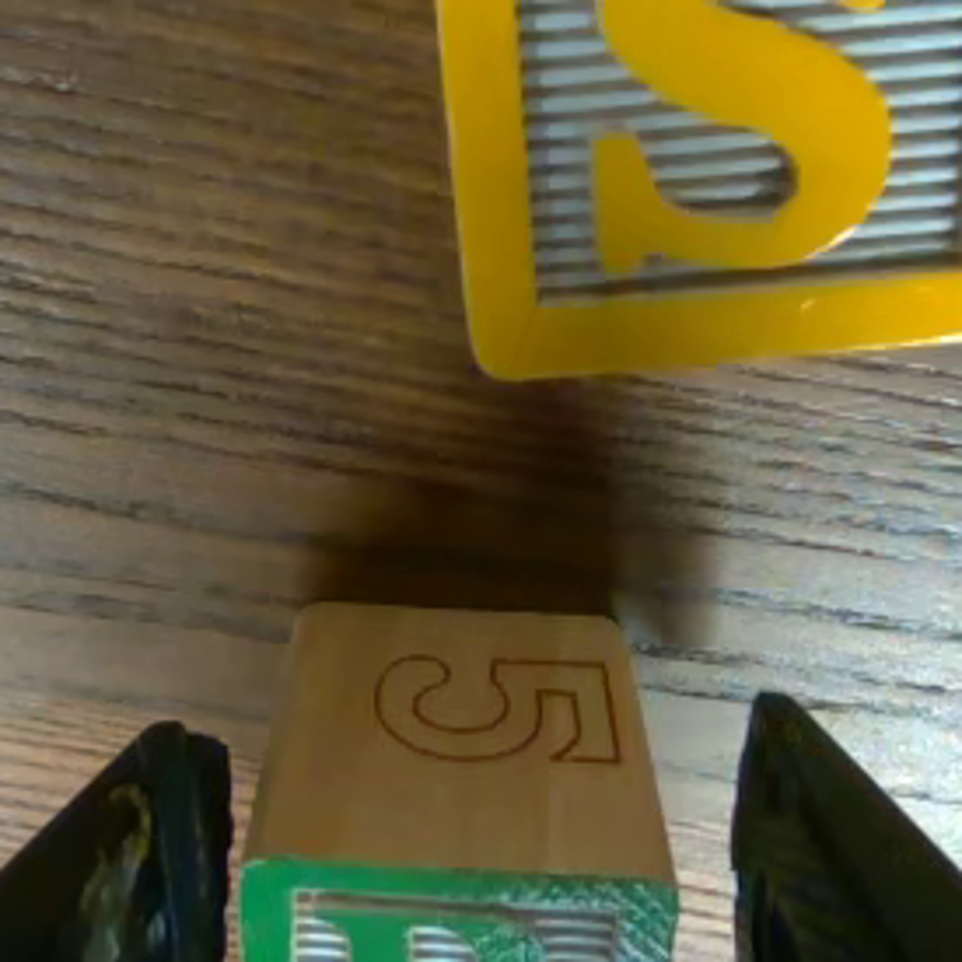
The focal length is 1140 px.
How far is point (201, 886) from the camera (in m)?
0.079
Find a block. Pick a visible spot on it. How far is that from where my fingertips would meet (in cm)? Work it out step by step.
Where the fingertips would meet: pixel (427, 782), depth: about 9.5 cm
Block: pixel (456, 855), depth: about 7.8 cm
Forward = object depth - fingertip depth = 7.8 - 9.5 = -1.7 cm
Right of the fingertips: about 0.2 cm
Down from the fingertips: about -0.1 cm
Total distance = sqrt(forward^2 + right^2 + down^2) = sqrt((-1.7)^2 + 0.2^2 + (-0.1)^2) = 1.7 cm
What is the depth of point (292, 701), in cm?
9.0
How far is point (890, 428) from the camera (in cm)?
9.5
